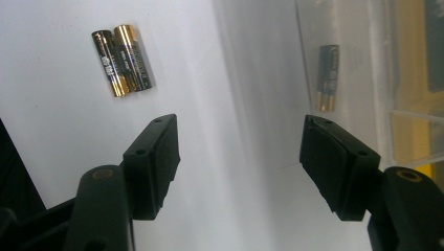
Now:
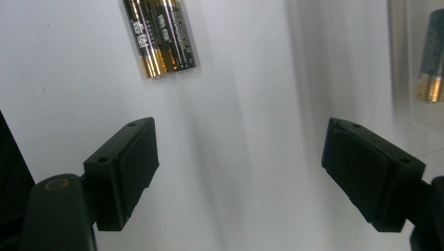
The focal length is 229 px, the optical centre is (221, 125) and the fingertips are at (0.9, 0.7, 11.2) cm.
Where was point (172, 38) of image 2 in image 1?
[131, 67]
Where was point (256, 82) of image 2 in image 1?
[201, 97]
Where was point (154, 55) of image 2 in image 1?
[119, 80]
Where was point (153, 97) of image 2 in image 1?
[121, 111]
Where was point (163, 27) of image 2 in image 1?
[125, 60]
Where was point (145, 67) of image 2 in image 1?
[113, 89]
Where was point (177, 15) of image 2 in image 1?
[135, 50]
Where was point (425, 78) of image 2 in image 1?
[319, 95]
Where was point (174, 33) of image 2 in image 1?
[133, 64]
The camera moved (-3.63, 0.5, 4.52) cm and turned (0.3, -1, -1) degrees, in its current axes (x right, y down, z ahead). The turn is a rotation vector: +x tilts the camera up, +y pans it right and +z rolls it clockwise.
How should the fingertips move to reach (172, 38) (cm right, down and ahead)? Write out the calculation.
Match in image 1: (131, 67)
Lens distortion: small
Without the rotation = (131, 67) rotated by (-0.3, 1, 1) degrees = (137, 67)
Shift in x = 137 − 172 = -35 px
Pixels from centre = 137 − 221 = -84 px
Depth = (focal length × move right − pixels from centre × move ahead) ÷ shift = (229 × (-3.63) − (-84) × 4.52) ÷ (-35) = (-831.27 − (-379.68)) ÷ (-35) = -451.59 ÷ (-35) = 12.9 cm
Right of the camera = (x − centre x) × depth ÷ focal length = (172 − 221) × 12.9 ÷ 229 = -2.8 cm
Down from the camera = (y − centre y) × depth ÷ focal length = (38 − 125) × 12.9 ÷ 229 = -4.9 cm
From the fingertips = (right, down, depth) − fingertips = (-2.8, -4.9, 12.9) − (0.9, 0.7, 11.2) = (-3.7, -5.6, 1.7) cm
Would closing now pinch that exact spot? no
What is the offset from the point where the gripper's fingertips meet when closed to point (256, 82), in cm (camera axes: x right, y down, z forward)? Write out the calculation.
Match in image 1: (201, 97)
Lens distortion: small
Without the rotation = (201, 97) rotated by (-0.3, 1, 1) degrees = (206, 98)
Shift in x = 206 − 256 = -50 px
Pixels from centre = 206 − 221 = -15 px
Depth = (focal length × move right − pixels from centre × move ahead) ÷ shift = (229 × (-3.63) − (-15) × 4.52) ÷ (-50) = (-831.27 − (-67.8)) ÷ (-50) = -763.47 ÷ (-50) = 15.3 cm
Right of the camera = (x − centre x) × depth ÷ focal length = (256 − 221) × 15.3 ÷ 229 = 2.3 cm
Down from the camera = (y − centre y) × depth ÷ focal length = (82 − 125) × 15.3 ÷ 229 = -2.9 cm
From the fingertips = (right, down, depth) − fingertips = (2.3, -2.9, 15.3) − (0.9, 0.7, 11.2) = (1.4, -3.6, 4.1) cm
Would closing now pinch that exact spot? no
